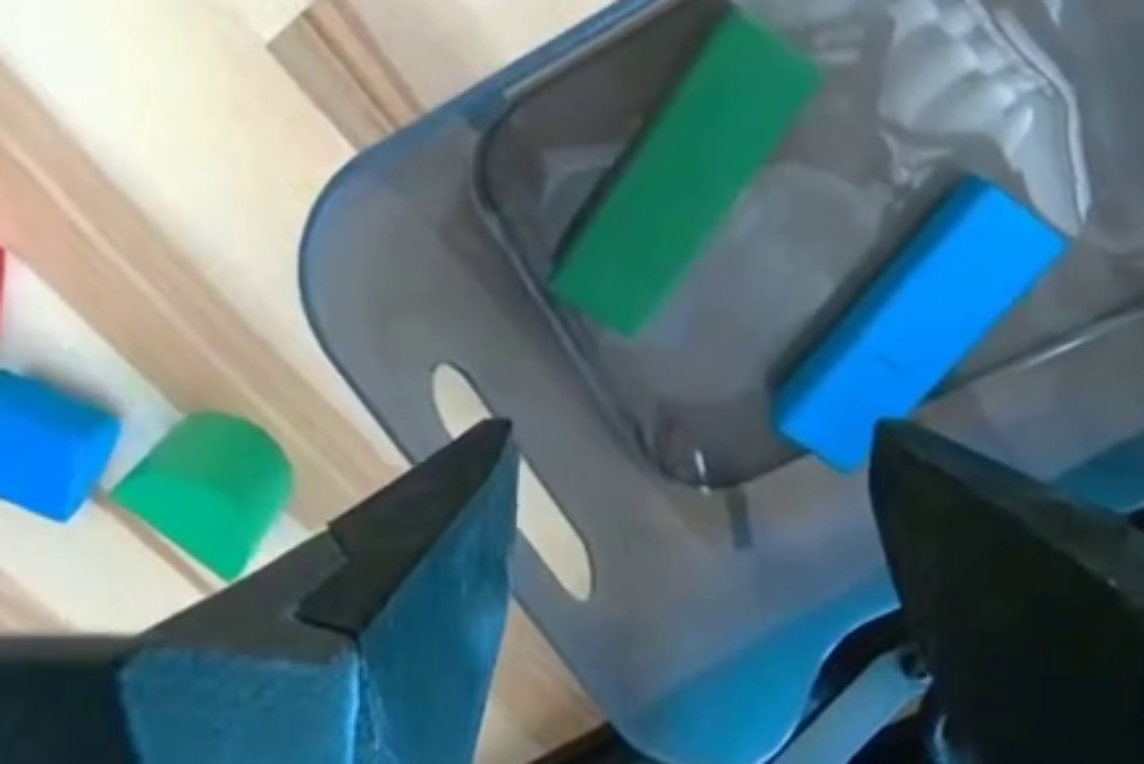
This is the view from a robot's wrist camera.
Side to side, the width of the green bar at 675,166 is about 0.03 m.
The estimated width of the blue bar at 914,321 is 0.03 m.
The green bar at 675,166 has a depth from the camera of 0.18 m.
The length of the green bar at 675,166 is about 0.08 m.
